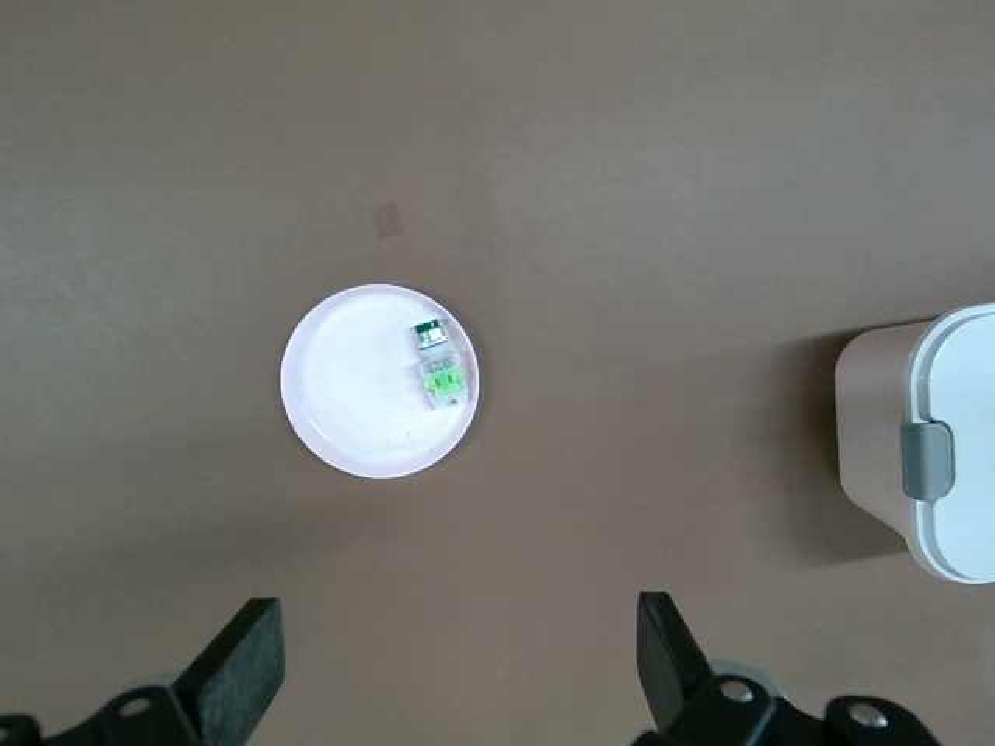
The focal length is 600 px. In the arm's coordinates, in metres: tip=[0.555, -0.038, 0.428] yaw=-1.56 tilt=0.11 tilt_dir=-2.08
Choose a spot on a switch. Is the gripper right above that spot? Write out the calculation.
Switch: at (439, 367)
Spot straight below the gripper: (449, 385)
Gap right in the image: about -0.009 m
Gap up in the image: about 0.018 m
Image right, in the arm's axes = (cos(yaw), sin(yaw)) = (cos(-1.56), sin(-1.56)) = (0.011, -1.000)
Image up, in the arm's axes = (-sin(yaw), cos(yaw)) = (1.000, 0.011)
Move = gap right * image right + gap up * image up = -0.009 * (0.011, -1.000) + 0.018 * (1.000, 0.011) = (0.018, 0.009) m
Goal = tip + move = (0.555, -0.038) + (0.018, 0.009) = (0.573, -0.029) m
Distance to move = sqrt(0.018^2 + 0.009^2) = 0.02012 m
Lined up (within 0.02 m)? 0.02012 >= 0.02, so no
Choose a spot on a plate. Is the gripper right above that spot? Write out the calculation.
Plate: at (350, 397)
Spot straight below the gripper: (449, 385)
Gap right in the image: about -0.095 m
Gap up in the image: about -0.010 m
Image right, in the arm's axes = (cos(yaw), sin(yaw)) = (cos(-1.56), sin(-1.56)) = (0.011, -1.000)
Image up, in the arm's axes = (-sin(yaw), cos(yaw)) = (1.000, 0.011)
Move = gap right * image right + gap up * image up = -0.095 * (0.011, -1.000) + (-0.010) * (1.000, 0.011) = (-0.011, 0.095) m
Goal = tip + move = (0.555, -0.038) + (-0.011, 0.095) = (0.544, 0.057) m
Distance to move = sqrt((-0.011)^2 + 0.095^2) = 0.096 m
Lined up (within 0.02 m)? 0.096 >= 0.02, so no
